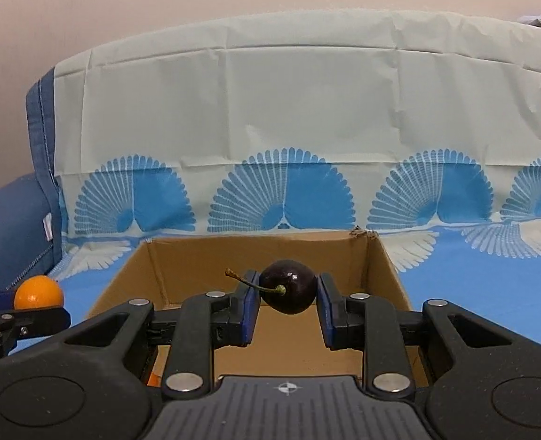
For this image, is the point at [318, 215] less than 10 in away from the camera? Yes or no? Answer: No
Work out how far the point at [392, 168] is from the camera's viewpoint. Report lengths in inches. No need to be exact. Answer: 24 in.
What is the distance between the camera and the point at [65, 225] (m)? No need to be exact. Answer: Roughly 0.67 m from the viewpoint.
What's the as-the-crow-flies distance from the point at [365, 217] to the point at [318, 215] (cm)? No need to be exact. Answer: Around 9 cm.
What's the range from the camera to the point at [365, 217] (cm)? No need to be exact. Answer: Roughly 65 cm.
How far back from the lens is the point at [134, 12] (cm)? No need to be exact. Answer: Estimated at 70 cm.
